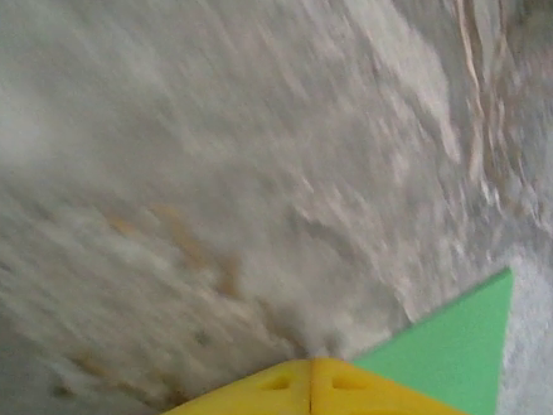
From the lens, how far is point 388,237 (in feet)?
0.33

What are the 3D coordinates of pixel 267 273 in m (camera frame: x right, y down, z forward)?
(-0.001, 0.011, 0.083)

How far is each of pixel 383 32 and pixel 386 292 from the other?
5.3 cm

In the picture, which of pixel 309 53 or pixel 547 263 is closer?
pixel 309 53

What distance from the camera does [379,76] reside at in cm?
8.9

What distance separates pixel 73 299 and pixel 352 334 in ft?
0.19

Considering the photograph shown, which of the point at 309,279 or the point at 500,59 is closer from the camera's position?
the point at 309,279

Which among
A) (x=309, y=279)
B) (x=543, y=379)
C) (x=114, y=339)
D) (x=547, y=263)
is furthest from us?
(x=543, y=379)

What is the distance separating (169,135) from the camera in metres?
0.07

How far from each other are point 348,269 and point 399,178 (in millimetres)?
21

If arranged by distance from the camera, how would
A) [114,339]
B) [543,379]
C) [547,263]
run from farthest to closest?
[543,379], [547,263], [114,339]

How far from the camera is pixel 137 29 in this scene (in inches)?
2.39

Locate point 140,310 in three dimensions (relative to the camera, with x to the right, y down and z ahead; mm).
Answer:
(-19, 14, 70)

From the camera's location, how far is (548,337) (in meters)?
0.18

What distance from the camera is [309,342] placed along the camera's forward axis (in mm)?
93

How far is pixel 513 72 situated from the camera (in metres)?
0.12

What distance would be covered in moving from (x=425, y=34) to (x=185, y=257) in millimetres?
63

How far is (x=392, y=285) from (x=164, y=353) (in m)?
0.05

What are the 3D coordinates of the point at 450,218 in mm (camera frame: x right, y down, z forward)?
(41, 3, 115)

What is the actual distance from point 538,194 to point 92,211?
0.13 meters

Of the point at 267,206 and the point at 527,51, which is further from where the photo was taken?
the point at 527,51

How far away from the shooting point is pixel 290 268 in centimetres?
8.6

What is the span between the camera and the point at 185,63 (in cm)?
6.5
